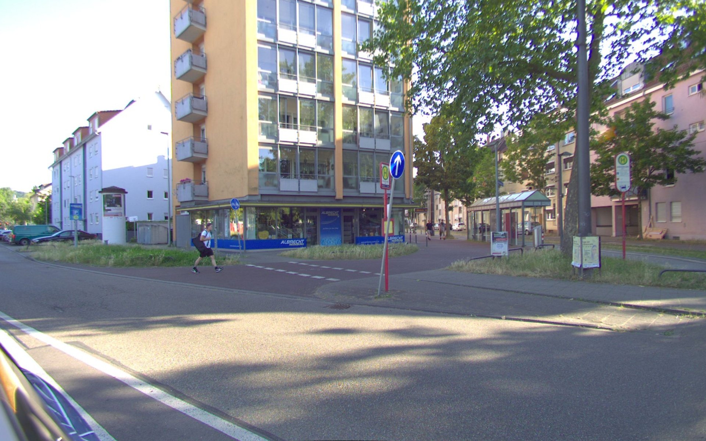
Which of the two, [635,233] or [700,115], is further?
[635,233]

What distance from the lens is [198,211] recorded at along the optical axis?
2431 cm

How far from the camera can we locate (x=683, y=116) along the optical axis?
27.6 metres

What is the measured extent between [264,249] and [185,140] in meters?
11.7

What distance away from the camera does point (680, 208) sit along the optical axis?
1100 inches

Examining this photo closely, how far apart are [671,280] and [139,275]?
15671 mm

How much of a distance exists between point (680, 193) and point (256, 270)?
106 feet

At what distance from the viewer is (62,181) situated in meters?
60.0

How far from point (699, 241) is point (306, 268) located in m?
26.1

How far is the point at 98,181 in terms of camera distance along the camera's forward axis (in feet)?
142

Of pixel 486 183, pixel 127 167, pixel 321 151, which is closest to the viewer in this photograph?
pixel 321 151

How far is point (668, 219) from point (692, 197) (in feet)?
8.15

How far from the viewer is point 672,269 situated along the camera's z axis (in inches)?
416

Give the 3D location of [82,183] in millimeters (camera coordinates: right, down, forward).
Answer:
(-35619, -4614, 49326)

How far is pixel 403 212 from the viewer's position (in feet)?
83.0

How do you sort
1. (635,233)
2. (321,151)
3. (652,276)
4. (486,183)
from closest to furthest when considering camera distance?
(652,276)
(321,151)
(635,233)
(486,183)

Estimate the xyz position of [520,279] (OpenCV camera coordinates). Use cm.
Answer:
(497, 168, 1052)

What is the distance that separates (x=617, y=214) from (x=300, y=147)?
3099cm

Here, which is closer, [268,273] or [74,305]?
[74,305]

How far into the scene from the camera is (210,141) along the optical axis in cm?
2391

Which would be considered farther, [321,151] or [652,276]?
[321,151]

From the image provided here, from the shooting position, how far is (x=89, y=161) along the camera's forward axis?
46727mm

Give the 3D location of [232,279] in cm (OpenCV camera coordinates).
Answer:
(-358, 181, 1144)
